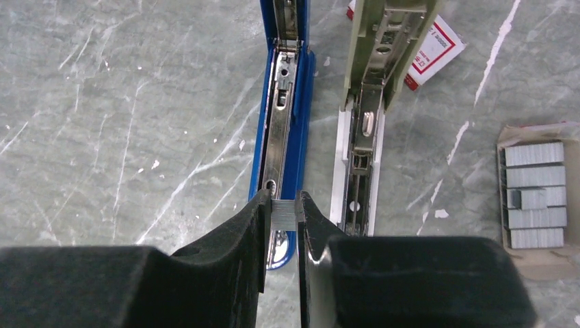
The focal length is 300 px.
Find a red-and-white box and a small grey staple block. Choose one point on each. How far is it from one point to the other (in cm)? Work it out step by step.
Red-and-white box: at (442, 47), depth ≈ 17.9 cm
Small grey staple block: at (528, 238), depth ≈ 18.9 cm
Offset in the image plane ≈ 13.4 cm
Depth offset = 18.9 - 17.9 = 1.0 cm
Distance = √(offset in the image plane² + depth offset²) = √(13.4² + 1.0²) = 13.4 cm
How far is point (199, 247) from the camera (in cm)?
7.9
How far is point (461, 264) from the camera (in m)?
0.033
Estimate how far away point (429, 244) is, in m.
0.034
